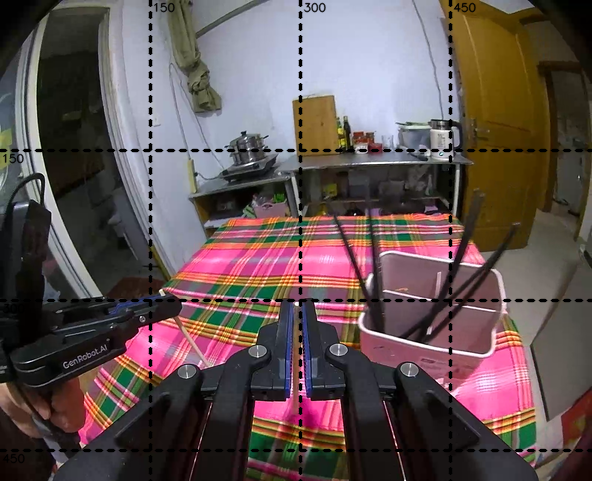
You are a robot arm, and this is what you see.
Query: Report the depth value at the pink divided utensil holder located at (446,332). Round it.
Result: ~0.2 metres.
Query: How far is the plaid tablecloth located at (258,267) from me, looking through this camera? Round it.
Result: ~0.5 metres.
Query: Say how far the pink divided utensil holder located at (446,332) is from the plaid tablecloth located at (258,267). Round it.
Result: ~0.4 metres.
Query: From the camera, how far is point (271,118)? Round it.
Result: ~1.5 metres.
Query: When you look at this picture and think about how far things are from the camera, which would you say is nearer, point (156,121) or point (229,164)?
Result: Point (156,121).
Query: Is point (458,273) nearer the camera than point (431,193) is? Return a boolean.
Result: True
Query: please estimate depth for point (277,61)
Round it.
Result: ~1.2 metres.
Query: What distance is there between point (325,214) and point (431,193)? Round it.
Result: ~0.8 metres.
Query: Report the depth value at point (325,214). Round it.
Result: ~1.7 metres.
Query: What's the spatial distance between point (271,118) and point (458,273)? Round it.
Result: ~1.7 metres.
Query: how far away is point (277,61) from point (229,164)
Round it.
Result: ~0.9 metres.
